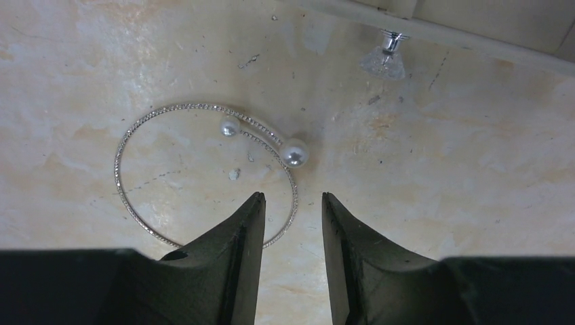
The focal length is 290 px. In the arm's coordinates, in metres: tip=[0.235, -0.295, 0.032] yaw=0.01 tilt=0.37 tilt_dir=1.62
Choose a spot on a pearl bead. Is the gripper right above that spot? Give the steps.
Pearl bead: at (294, 152)
Spot straight below the gripper: (292, 177)
Error right in the picture ≈ 0.000 m
Error up in the picture ≈ 0.019 m
Picture right, in the arm's axes = (cos(yaw), sin(yaw)) = (cos(0.01), sin(0.01)) = (1.000, 0.010)
Picture up, in the arm's axes = (-sin(yaw), cos(yaw)) = (-0.010, 1.000)
Move = error right · picture right + error up · picture up = 0.000 · (1.000, 0.010) + 0.019 · (-0.010, 1.000) = (0.000, 0.019) m
Target = tip + move = (0.235, -0.295) + (0.000, 0.019) = (0.235, -0.276) m
Distance to move = √(0.000² + 0.019²) = 0.019 m
Lined up (within 0.02 m)? 0.019 < 0.02, so yes
